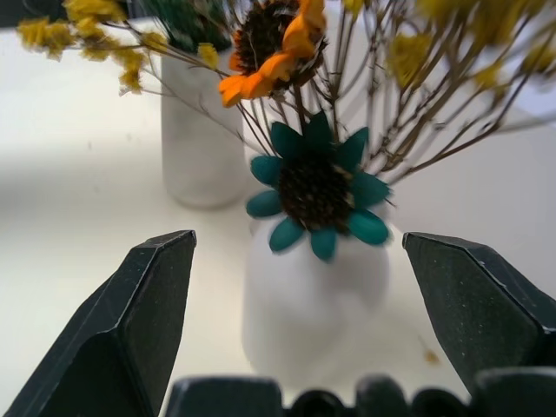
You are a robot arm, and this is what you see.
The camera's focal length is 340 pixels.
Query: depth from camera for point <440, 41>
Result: approximately 114 millimetres
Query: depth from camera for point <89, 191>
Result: approximately 323 millimetres
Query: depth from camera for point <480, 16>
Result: approximately 104 millimetres
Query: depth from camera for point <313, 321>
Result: approximately 171 millimetres
